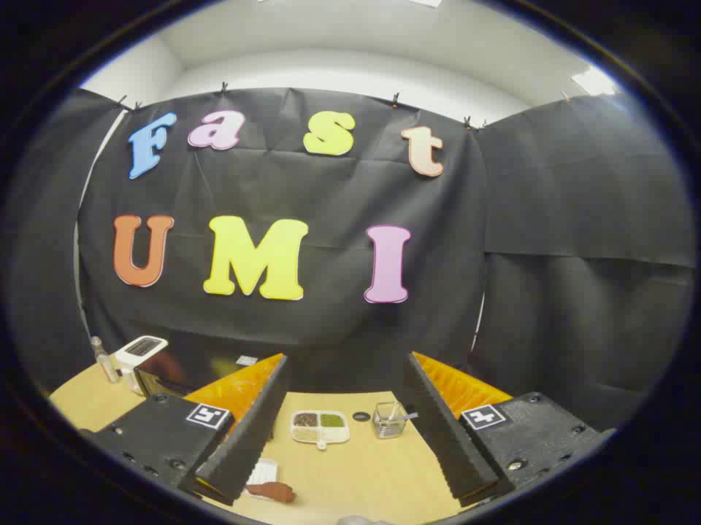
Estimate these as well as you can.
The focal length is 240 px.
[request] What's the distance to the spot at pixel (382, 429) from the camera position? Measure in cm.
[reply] 45.5 centimetres.
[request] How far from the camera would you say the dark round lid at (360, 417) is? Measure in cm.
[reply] 55.8 centimetres.
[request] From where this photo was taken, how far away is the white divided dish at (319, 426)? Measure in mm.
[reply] 491 millimetres.
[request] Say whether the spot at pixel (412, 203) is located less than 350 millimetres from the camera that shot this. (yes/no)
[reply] No.
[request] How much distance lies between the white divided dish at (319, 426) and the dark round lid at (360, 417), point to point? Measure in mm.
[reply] 132 millimetres.
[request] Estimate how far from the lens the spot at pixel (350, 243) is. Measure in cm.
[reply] 81.8 centimetres.
